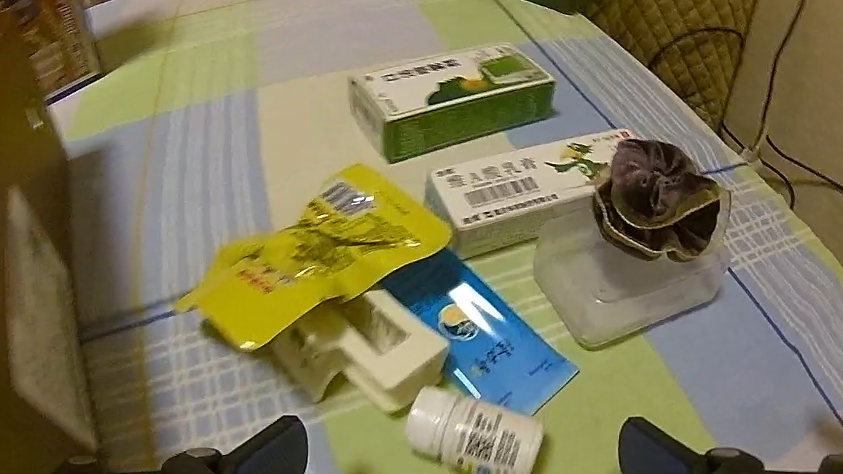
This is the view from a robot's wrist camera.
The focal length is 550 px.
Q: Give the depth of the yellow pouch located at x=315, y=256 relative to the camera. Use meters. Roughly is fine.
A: 0.21
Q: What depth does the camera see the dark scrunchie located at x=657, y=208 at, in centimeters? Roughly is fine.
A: 22
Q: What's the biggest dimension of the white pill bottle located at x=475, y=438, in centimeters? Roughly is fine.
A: 5
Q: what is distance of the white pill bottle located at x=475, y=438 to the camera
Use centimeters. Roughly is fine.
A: 18
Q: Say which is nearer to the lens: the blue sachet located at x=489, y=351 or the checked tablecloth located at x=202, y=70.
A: blue sachet
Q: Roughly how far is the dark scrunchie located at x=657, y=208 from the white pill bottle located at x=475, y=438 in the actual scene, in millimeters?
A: 120
